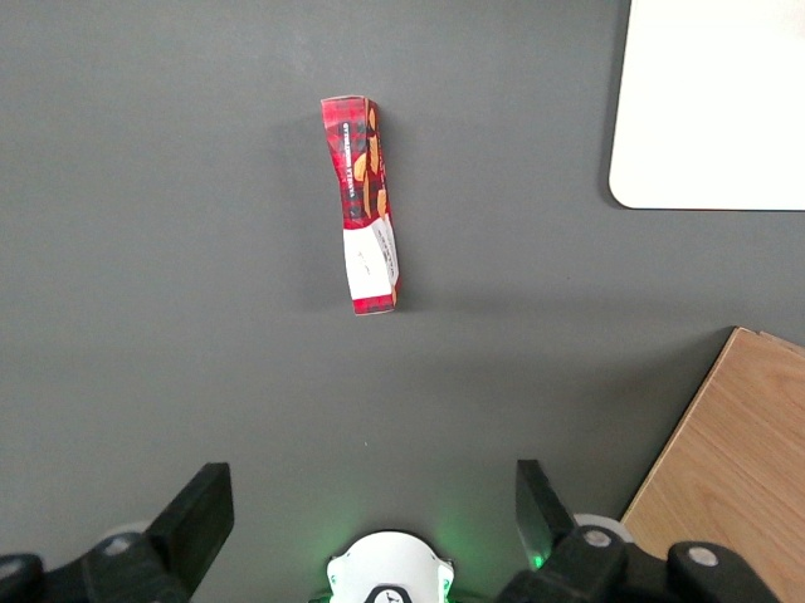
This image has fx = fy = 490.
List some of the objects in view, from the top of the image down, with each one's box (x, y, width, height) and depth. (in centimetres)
1. white rectangular board: [610, 0, 195, 211]; 53.2 cm
2. red snack packet: [322, 95, 77, 220]; 45.2 cm

